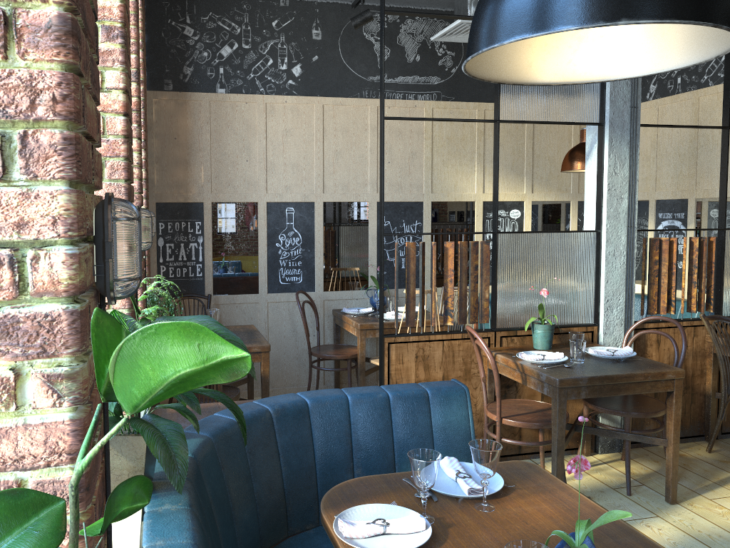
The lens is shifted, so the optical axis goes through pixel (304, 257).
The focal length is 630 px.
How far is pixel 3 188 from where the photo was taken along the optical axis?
0.69 meters

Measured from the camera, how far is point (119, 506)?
0.52 metres

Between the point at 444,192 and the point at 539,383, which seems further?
the point at 444,192

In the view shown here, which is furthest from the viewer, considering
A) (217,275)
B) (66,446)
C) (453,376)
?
(217,275)

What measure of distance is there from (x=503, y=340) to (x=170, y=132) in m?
2.99

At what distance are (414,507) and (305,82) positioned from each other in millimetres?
4050

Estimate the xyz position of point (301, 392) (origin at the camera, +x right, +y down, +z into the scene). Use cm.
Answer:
(-2, 55, 254)

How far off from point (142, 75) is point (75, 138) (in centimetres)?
374

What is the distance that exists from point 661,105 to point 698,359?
241 cm

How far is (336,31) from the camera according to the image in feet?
17.4

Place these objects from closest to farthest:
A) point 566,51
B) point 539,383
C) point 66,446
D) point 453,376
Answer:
point 66,446
point 566,51
point 539,383
point 453,376

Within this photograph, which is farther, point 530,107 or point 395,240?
point 395,240

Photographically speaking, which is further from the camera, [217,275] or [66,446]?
[217,275]

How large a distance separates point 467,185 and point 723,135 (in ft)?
6.53

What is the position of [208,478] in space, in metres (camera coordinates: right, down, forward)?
(-0.30, 0.68, 1.94)

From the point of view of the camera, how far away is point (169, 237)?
508cm

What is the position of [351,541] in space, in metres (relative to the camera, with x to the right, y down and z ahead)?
(0.13, 0.76, 1.68)

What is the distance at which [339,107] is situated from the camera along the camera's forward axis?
5.32 meters

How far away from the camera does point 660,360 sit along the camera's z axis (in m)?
4.11

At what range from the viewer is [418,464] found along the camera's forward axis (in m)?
1.76

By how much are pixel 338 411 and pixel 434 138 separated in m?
3.62

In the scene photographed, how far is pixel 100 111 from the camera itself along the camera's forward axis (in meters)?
1.85

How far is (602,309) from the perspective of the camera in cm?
395
